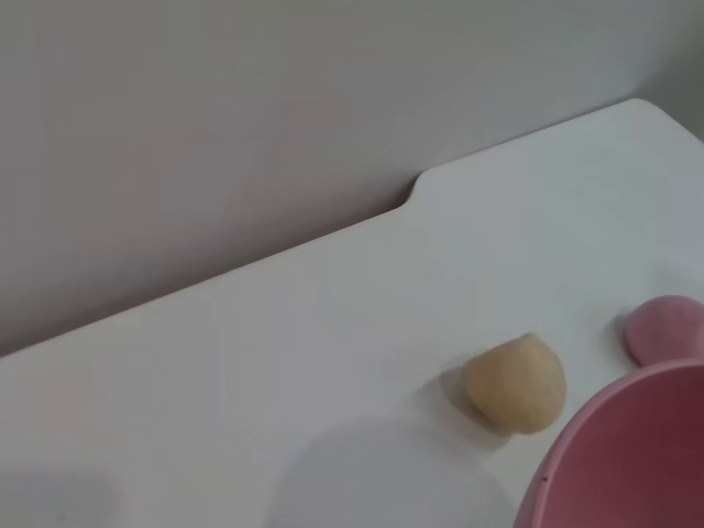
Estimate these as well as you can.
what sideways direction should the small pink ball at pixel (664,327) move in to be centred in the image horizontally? Left.
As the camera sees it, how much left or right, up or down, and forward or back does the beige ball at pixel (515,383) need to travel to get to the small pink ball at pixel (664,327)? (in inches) Right 4.8 inches / up 0.9 inches / forward 3.6 inches.
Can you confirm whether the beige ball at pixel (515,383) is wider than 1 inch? Yes.
